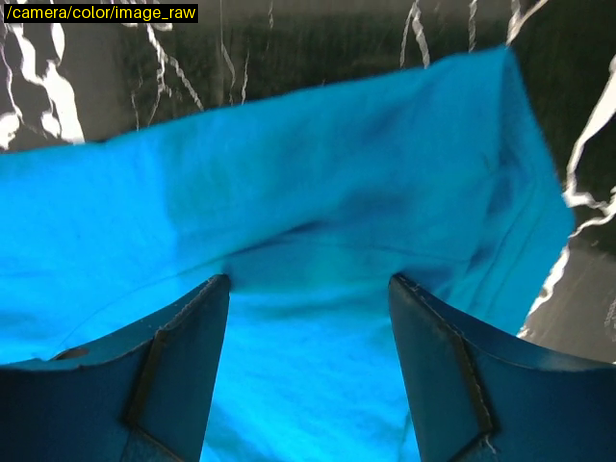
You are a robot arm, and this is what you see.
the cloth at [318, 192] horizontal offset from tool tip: Right: 0.4 centimeters
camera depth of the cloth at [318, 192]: 13.9 centimeters
